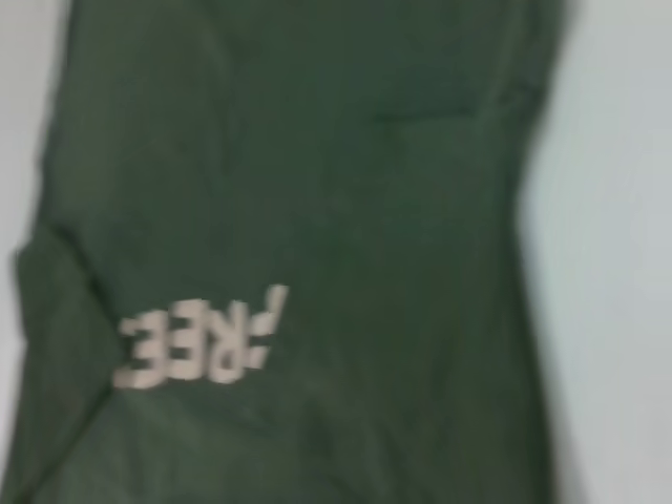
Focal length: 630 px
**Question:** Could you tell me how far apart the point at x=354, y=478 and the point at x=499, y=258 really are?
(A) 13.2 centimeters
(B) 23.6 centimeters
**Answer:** (A) 13.2 centimeters

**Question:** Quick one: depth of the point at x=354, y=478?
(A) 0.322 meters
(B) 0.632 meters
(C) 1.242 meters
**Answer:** (A) 0.322 meters

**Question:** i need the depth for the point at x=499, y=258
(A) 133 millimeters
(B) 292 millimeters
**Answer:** (B) 292 millimeters

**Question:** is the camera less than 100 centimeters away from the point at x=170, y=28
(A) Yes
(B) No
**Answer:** (A) Yes

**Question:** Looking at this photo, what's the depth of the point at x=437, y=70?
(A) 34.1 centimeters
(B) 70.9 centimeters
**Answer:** (A) 34.1 centimeters

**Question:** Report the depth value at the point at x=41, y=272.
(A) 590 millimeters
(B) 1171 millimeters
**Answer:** (A) 590 millimeters

